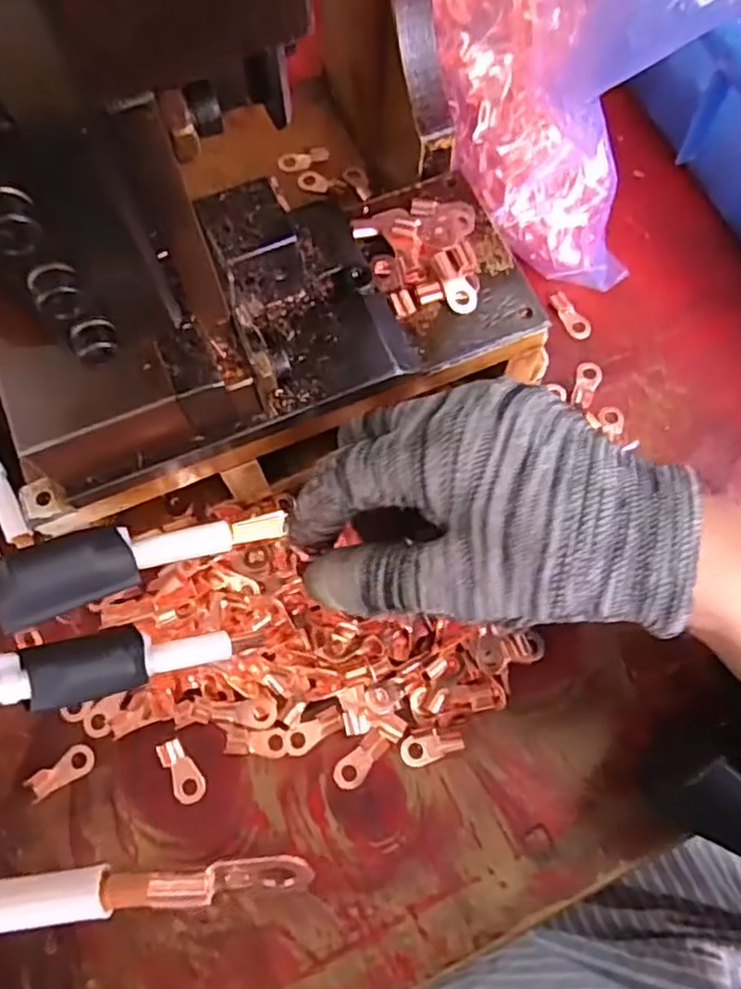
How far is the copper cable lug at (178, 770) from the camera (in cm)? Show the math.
Opposite edges: (169, 739), (195, 803)
Actual size ≈ 2.7 cm
Size in pixels = √((195 − 169)² + (803 − 739)²) = 69 px
Focal length ≈ 680 px
Depth = focal length × actual size / size in pixels = 680 × 2.7 / 69 = 26.6 cm
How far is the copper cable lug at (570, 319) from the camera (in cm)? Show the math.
Opposite edges: (551, 294), (587, 339)
Actual size ≈ 2.8 cm
Size in pixels = √((587 − 551)² + (339 − 294)²) = 58 px
Depth = focal length × actual size / size in pixels = 680 × 2.8 / 58 = 32.8 cm
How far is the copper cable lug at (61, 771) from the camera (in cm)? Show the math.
Opposite edges: (32, 794), (94, 750)
Actual size ≈ 3.0 cm
Size in pixels = √((94 − 32)² + (794 − 750)²) = 76 px
Depth = focal length × actual size / size in pixels = 680 × 3.0 / 76 = 26.8 cm
